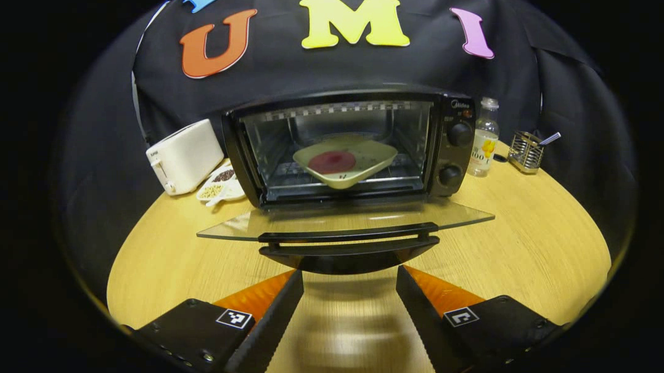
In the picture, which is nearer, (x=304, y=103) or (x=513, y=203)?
(x=304, y=103)

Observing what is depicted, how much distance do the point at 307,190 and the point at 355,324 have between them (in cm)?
20.7

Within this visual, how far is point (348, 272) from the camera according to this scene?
11.9 cm

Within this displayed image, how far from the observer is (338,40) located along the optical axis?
42.2 cm

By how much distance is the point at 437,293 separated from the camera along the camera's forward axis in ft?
0.289

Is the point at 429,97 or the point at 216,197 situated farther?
the point at 216,197

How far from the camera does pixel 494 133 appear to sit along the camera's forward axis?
0.849 ft

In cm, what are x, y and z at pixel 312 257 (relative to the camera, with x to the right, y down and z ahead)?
(-1.3, 5.0, 11.6)

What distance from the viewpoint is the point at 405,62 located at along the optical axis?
44.8cm

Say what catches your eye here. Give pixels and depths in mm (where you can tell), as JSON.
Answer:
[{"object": "clear bottle", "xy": [484, 142]}, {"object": "wire holder", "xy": [524, 153]}, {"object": "small white dish", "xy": [221, 185], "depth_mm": 381}, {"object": "white toaster", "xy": [184, 156], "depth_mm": 361}, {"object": "electric oven", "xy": [353, 142], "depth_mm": 346}, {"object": "wooden worktop", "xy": [538, 252]}]

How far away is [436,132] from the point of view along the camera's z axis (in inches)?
8.19

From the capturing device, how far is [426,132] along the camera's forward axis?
222 mm

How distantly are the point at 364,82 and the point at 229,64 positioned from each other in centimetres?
43.0

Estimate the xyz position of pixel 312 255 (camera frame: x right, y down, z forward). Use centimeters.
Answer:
(-1.3, 4.9, 11.5)

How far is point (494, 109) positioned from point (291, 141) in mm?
420

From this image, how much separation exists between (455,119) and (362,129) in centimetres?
25.3

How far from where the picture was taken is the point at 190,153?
0.385 m
